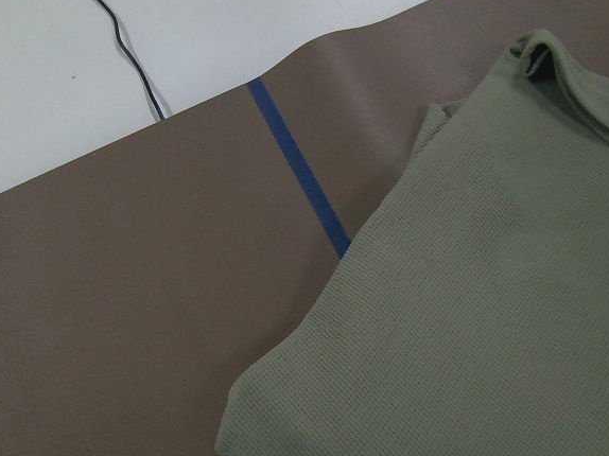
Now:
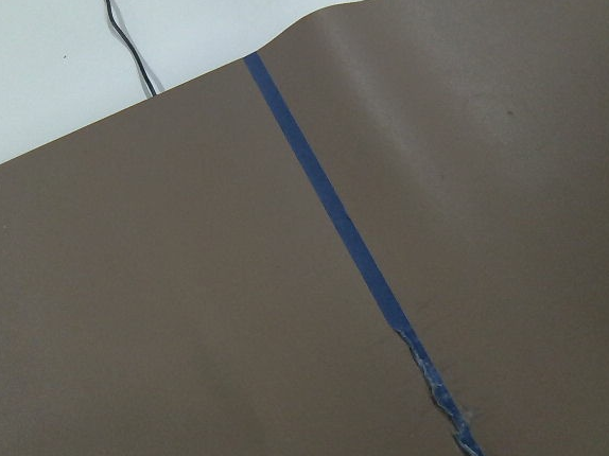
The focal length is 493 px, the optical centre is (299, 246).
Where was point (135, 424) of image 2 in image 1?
[140, 446]
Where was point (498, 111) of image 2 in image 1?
[497, 136]
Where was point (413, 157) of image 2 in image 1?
[413, 181]
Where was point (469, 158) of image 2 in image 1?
[469, 182]
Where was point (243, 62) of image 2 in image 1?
[247, 87]
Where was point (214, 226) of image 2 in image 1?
[218, 249]
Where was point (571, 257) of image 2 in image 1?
[570, 281]
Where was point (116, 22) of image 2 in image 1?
[124, 44]
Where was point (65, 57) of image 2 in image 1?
[74, 80]
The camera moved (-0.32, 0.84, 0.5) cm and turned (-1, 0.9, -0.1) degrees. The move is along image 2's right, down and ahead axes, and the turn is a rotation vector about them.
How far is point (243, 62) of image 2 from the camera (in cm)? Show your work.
Same point in image 1: (247, 87)
Lens distortion: small
With the camera's turn undone = (247, 87) rotated by (1, -0.9, 0.1) degrees = (239, 77)
Parallax in y = 77 − 62 = 15 px
Pixels from centre = 77 − 246 = -169 px
Depth = (focal length × move down − pixels from centre × move ahead) / parallax = (493 × 0.84 − (-169) × 0.5) / 15 = (414.12 − (-84.5)) / 15 = 498.62 / 15 = 33.2 cm
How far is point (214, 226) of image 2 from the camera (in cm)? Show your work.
Same point in image 1: (218, 249)
Lens distortion: small
With the camera's turn undone = (218, 249) rotated by (1, -0.9, 0.1) degrees = (210, 240)
Parallax in y = 240 − 226 = 14 px
Pixels from centre = 240 − 246 = -6 px
Depth = (focal length × move down − pixels from centre × move ahead) / parallax = (493 × 0.84 − (-6) × 0.5) / 14 = (414.12 − (-3)) / 14 = 417.12 / 14 = 29.8 cm
